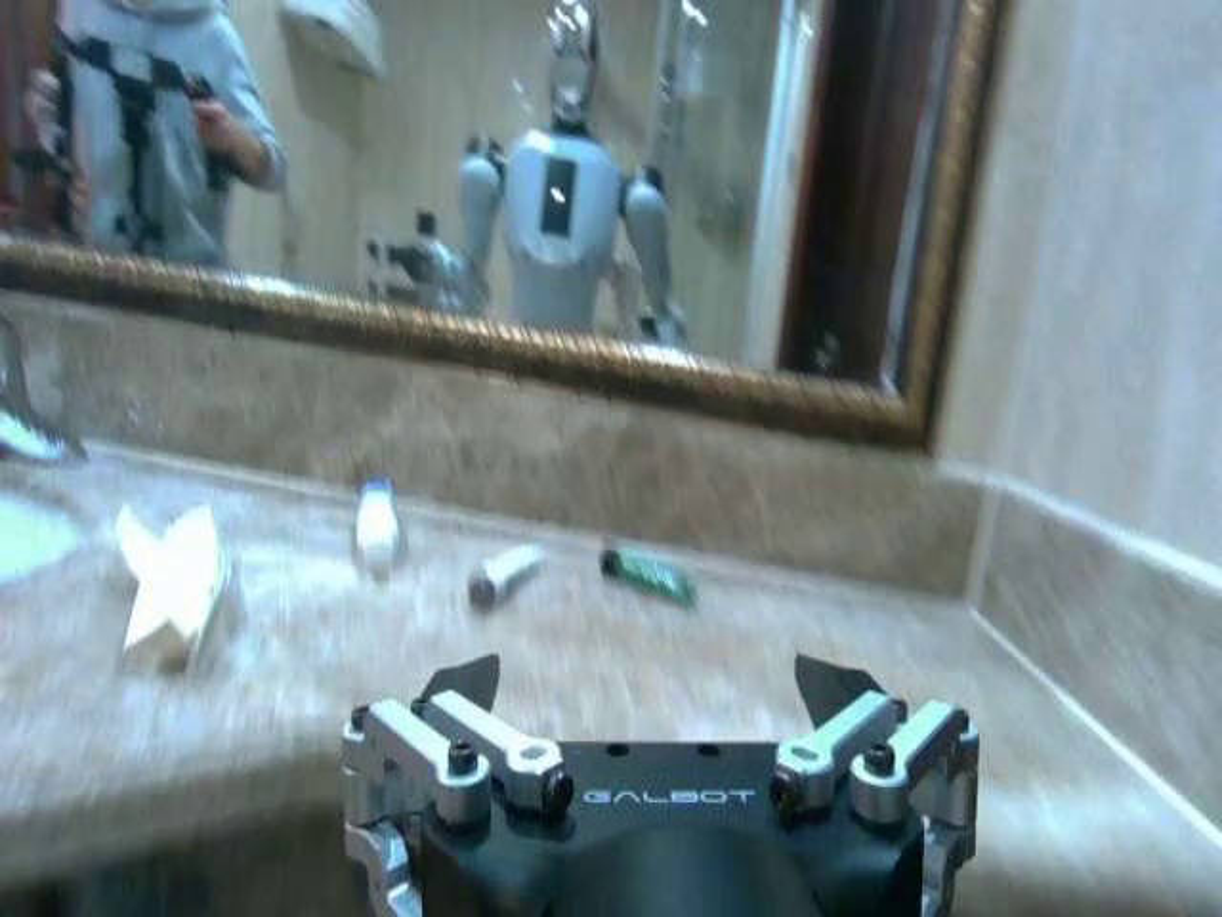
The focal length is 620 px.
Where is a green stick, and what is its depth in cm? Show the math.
Pixel: (650, 575)
Endpoints: (602, 554), (694, 591)
Size in the image = sqrt((694 - 602)**2 + (591 - 554)**2) = 99 px
Physical size ~ 10.0 cm
Depth = focal length * physical size / size in the image = 620 * 10.0 / 99 = 62.6 cm
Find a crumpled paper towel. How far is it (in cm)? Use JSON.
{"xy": [176, 589], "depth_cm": 44.3}
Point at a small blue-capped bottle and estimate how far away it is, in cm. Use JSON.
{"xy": [377, 526], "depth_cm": 58.3}
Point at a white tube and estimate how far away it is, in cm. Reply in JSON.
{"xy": [505, 574], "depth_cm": 58.4}
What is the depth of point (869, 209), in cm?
149.1
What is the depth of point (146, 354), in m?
0.742
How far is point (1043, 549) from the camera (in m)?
0.622
